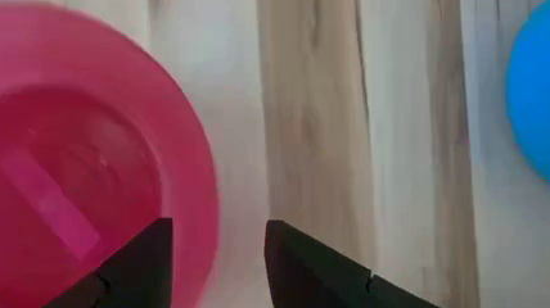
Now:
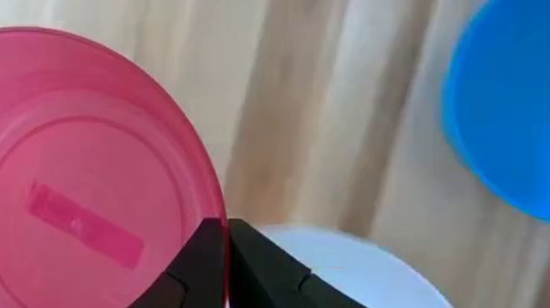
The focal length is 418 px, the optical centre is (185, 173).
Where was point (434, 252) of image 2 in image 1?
out of view
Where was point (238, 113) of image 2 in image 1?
[265, 212]
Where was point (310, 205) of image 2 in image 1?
hidden
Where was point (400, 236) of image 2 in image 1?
[518, 305]
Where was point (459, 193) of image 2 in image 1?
out of view
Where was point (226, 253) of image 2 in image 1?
on the gripper
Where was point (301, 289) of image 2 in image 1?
on the gripper
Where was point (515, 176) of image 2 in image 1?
out of view
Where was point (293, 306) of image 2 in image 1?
on the gripper
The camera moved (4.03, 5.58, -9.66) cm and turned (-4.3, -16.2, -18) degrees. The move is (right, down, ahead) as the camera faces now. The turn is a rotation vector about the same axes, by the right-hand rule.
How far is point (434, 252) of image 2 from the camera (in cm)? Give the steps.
Match in image 1: out of view, so can't triangulate
Estimated depth ≈ 22.8 cm
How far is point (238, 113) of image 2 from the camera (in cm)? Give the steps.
Match in image 1: (265, 212)
Lens distortion: small
Corrected for the turn = (265, 212) rotated by (4.3, 16.2, 18) degrees = (382, 228)
Parallax in x = 382 − 238 = 144 px
Pixels from centre = 382 − 185 = 197 px
Depth = (focal length × move right − pixels from centre × move ahead) ÷ parallax = (418 × 4.03 − 197 × (-9.66)) ÷ 144 = (1684.54 − (-1903.02)) ÷ 144 = 3587.56 ÷ 144 = 24.9 cm
